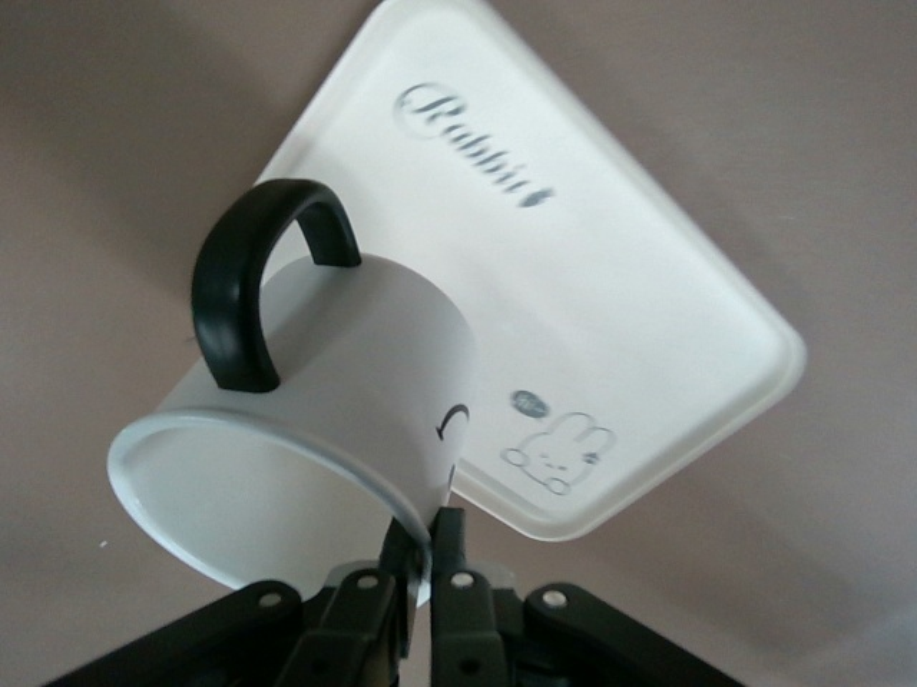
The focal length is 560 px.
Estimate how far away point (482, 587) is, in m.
0.117
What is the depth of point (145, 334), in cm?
32.2
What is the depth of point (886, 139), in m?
0.270
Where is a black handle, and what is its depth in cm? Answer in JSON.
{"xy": [237, 249], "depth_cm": 11.7}
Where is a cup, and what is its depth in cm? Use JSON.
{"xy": [313, 430], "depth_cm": 12.1}
